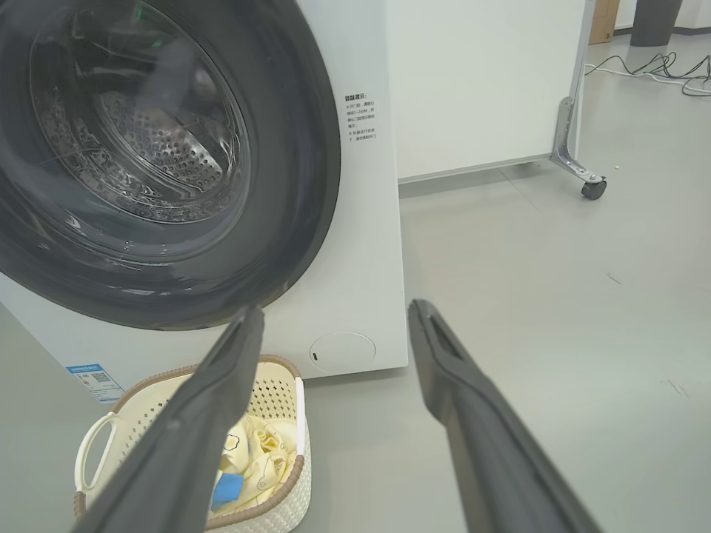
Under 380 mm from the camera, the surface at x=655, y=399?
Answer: no
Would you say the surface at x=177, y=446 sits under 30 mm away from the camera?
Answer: no
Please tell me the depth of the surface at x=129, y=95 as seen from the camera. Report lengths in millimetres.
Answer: That's 377 mm.
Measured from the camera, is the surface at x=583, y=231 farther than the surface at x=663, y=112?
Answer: no
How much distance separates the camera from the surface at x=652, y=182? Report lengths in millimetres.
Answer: The surface at x=652, y=182 sits about 1026 mm away.
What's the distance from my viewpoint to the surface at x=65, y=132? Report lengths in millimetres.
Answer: 389 mm or so.
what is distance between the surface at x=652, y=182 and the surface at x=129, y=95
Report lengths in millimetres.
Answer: They're about 1235 mm apart.
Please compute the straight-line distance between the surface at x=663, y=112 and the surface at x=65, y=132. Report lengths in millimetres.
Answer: I'd say 1848 mm.
